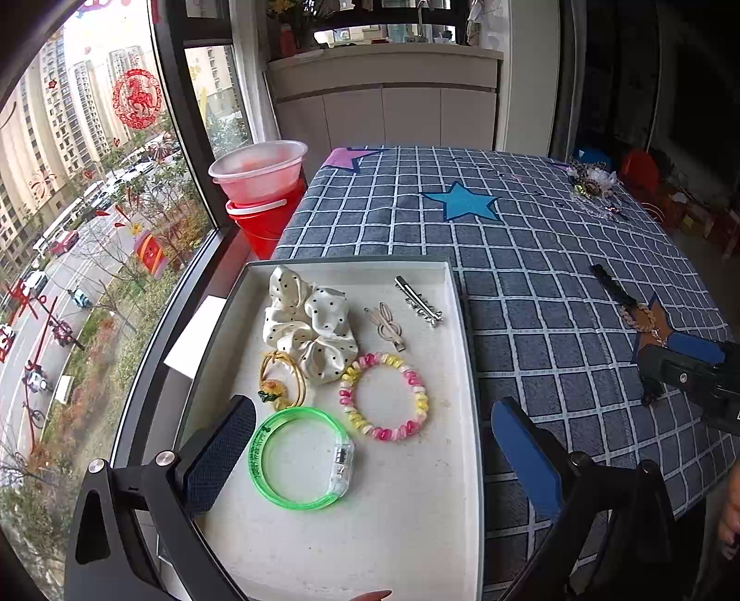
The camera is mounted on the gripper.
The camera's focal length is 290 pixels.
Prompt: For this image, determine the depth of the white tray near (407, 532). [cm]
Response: 14.6 centimetres

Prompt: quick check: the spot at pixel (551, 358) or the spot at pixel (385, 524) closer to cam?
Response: the spot at pixel (385, 524)

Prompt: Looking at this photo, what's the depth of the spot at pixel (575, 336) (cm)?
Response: 23.1 centimetres

